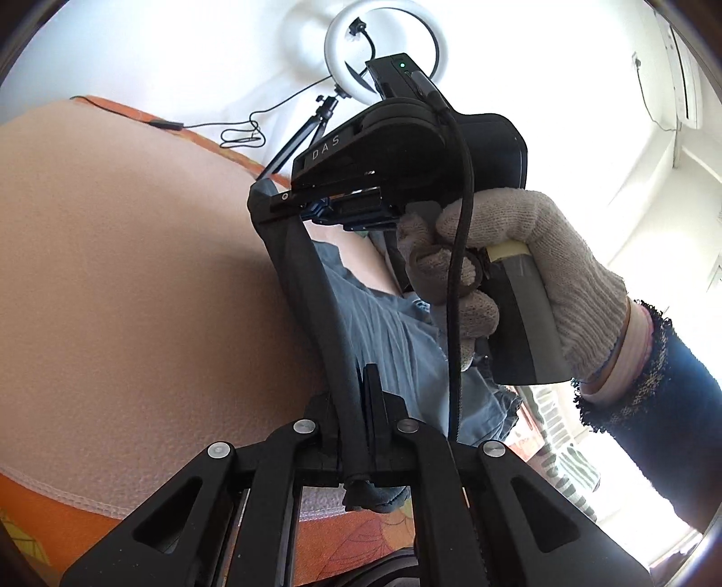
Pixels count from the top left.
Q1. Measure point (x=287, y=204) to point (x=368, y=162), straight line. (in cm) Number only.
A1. 5.8

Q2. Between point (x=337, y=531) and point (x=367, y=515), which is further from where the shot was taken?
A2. point (x=367, y=515)

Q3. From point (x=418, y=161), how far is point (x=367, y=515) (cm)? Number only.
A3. 21.9

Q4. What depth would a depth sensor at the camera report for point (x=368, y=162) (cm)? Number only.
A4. 12.6

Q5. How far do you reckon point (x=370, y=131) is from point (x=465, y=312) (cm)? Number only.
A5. 8.9

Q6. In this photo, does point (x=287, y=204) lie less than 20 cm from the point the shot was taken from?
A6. Yes

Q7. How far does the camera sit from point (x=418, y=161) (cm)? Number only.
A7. 12.1

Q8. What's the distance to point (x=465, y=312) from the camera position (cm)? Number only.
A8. 11.3

